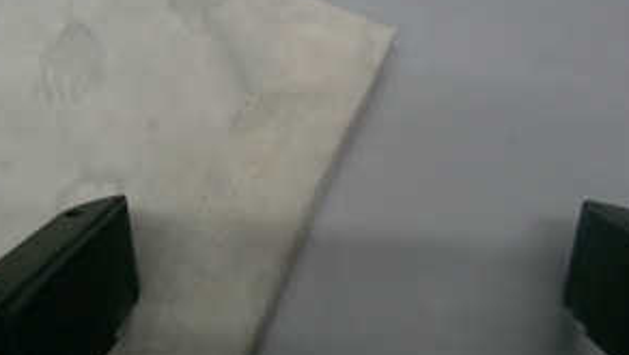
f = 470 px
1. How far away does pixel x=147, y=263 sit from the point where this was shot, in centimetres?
It's roughly 9.6 cm from the lens.
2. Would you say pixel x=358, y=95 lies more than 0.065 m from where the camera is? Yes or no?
yes
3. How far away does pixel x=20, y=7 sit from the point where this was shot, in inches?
Maybe 4.1 in.
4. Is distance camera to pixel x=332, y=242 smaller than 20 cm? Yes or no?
yes
